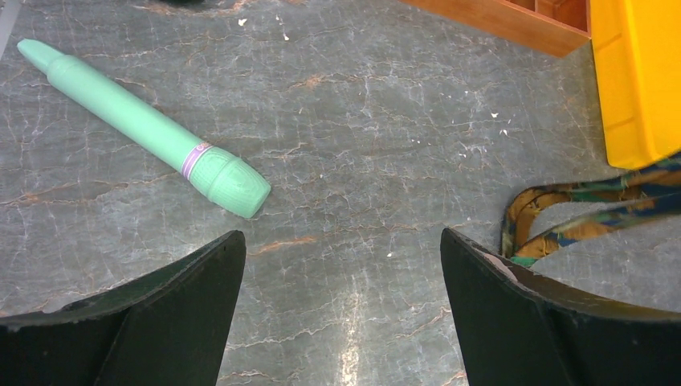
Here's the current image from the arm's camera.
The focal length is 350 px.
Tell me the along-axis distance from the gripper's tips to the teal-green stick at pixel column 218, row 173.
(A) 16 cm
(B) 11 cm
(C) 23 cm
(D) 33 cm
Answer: (B) 11 cm
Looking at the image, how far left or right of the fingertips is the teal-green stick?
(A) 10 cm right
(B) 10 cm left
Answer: (B) 10 cm left
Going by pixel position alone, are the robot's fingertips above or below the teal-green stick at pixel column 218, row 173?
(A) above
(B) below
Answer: (B) below
